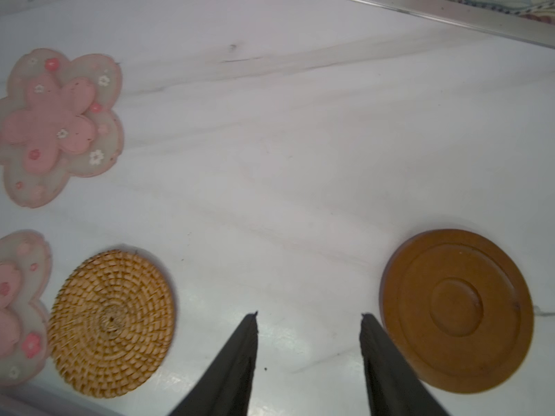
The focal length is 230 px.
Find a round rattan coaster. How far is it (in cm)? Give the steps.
Pixel: (113, 312)
Opposite edges: (52, 310), (171, 339)
Apparent span = √((171 − 52)² + (339 − 310)²) = 122 px
Actual span ≈ 10.9 cm
Distance = focal length × actual span ÷ apparent span = 230 × 10.9 ÷ 122 = 20.5 cm
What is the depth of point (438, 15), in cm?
22.7
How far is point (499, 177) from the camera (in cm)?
19.5
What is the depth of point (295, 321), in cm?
18.8
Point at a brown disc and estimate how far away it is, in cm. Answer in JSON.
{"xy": [455, 299], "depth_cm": 17.9}
